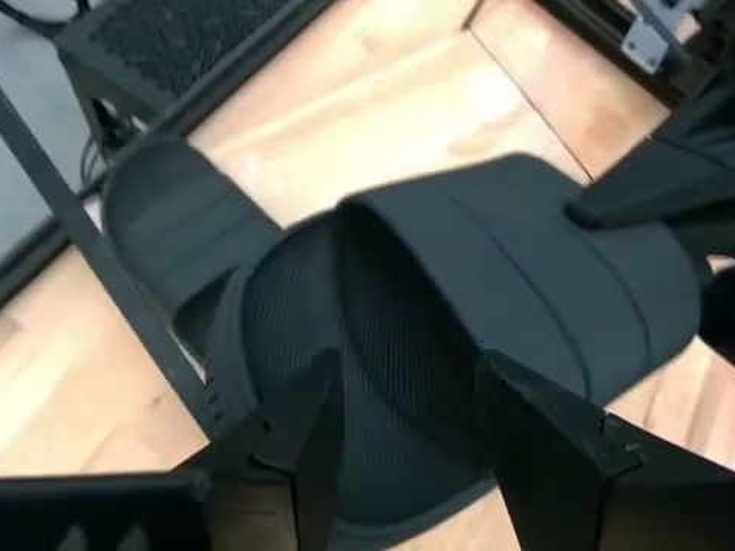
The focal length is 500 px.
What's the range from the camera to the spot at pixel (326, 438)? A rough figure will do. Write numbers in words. Seventy-nine millimetres.
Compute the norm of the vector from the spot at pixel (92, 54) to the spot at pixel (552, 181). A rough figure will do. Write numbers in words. Seven hundred ninety millimetres.
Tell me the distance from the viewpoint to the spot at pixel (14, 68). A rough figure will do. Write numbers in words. One thousand two hundred thirty-seven millimetres.
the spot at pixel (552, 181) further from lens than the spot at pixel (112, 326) No.
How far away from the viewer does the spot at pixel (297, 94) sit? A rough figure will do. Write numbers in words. Four hundred seventy-three millimetres.
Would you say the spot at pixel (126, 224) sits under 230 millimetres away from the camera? No.
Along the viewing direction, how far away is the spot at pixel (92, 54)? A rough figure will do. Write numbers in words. Seven hundred twenty millimetres.
